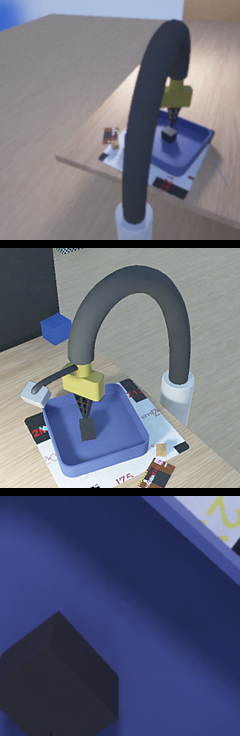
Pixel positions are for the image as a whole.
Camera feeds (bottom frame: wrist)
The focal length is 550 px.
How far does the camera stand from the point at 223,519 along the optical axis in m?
0.224

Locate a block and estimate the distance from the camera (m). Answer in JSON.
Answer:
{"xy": [55, 684], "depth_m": 0.212}

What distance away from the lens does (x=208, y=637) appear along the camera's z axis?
9.54 inches

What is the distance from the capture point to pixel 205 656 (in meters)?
0.246

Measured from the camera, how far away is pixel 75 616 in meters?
0.238

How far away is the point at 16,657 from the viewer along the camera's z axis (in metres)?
0.224

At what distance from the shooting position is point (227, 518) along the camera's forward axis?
0.735ft

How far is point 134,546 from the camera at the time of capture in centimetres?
22.6

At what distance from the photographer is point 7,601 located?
0.236 meters
